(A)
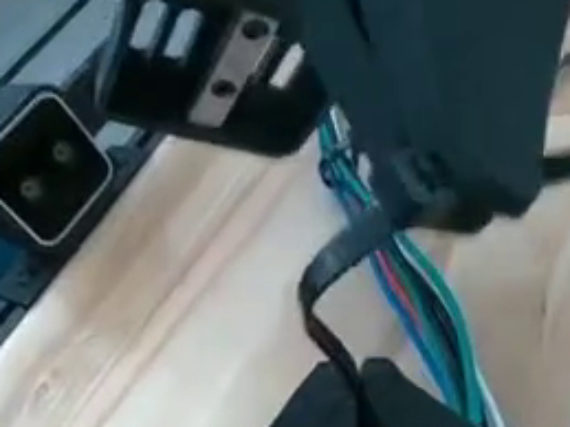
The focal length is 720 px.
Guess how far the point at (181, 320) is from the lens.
22.9 cm
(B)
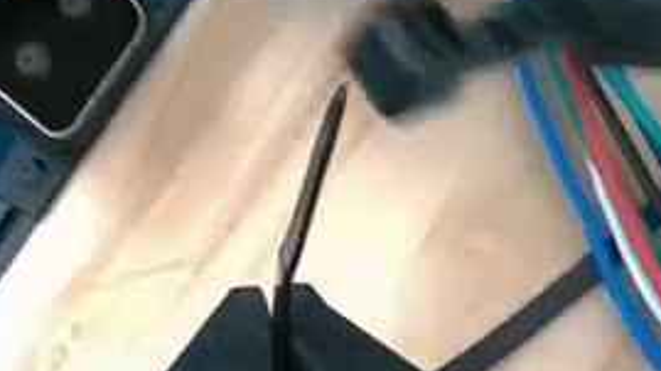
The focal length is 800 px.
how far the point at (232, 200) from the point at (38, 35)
6.3 cm
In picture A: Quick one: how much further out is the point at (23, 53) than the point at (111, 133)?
184.8 cm
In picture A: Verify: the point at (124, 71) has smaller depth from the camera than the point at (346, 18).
nope
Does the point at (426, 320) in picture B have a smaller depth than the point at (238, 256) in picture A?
yep
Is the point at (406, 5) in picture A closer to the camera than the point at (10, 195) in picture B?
yep
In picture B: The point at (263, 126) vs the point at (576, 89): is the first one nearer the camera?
nope
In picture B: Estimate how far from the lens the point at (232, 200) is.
18.5 cm
